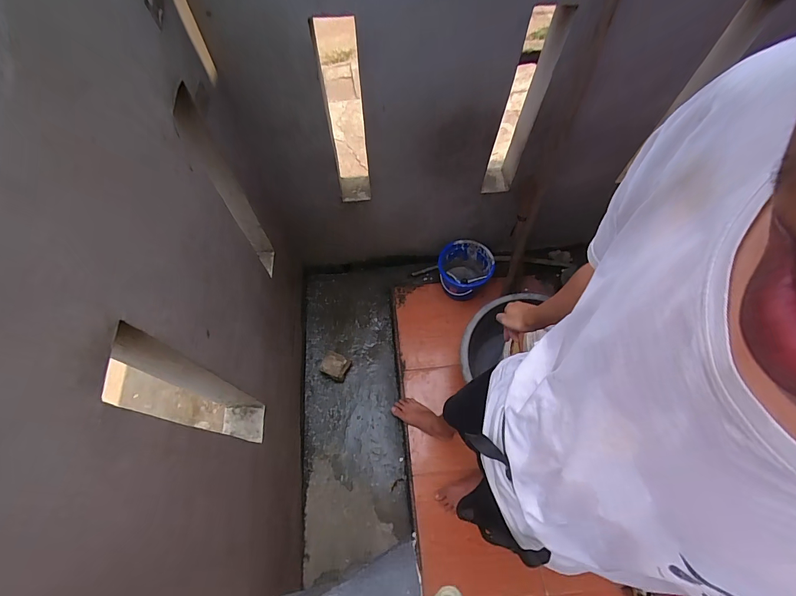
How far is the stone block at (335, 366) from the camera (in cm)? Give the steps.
Edges: (322, 359), (347, 372)
Real size ≈ 11.9 cm
Apparent size = √((347 − 322)² + (372 − 359)²) = 28 px
Focal length ≈ 380 px
Distance = focal length × real size / apparent size = 380 × 11.9 / 28 = 161.5 cm
